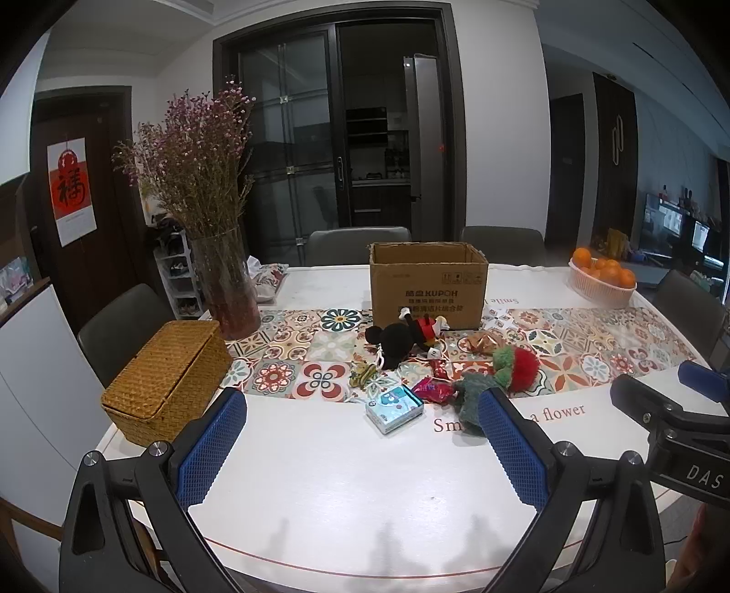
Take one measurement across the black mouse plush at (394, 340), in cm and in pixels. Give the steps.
Physical size ≈ 6.2 cm
Edges: (381, 348), (411, 332)
Apparent size = √((411 - 381)² + (348 - 332)²) = 34 px
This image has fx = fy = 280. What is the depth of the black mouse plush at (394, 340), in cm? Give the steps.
Depth = focal length · physical size / apparent size = 280 · 6.2 / 34 = 51.1 cm
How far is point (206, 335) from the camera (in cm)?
45.7
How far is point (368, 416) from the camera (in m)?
0.406
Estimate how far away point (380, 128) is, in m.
3.125
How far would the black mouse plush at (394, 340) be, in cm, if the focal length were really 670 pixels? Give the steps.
Depth = focal length · physical size / apparent size = 670 · 6.2 / 34 = 122.2 cm
